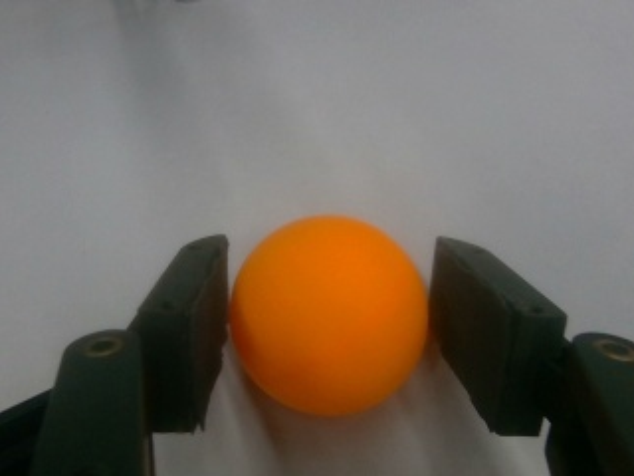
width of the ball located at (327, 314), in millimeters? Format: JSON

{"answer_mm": 35}

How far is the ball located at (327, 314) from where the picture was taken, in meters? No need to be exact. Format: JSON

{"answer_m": 0.08}

